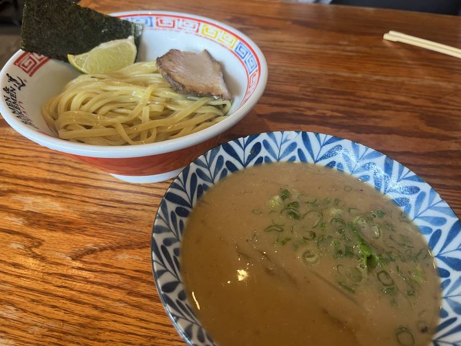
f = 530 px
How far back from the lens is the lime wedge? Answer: 467 mm from the camera.
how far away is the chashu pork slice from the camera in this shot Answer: Maybe 437 mm.
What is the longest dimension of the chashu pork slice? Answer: around 66 mm
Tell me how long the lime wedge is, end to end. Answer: Probably 58 mm.
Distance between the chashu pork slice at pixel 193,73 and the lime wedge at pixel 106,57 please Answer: approx 86 mm
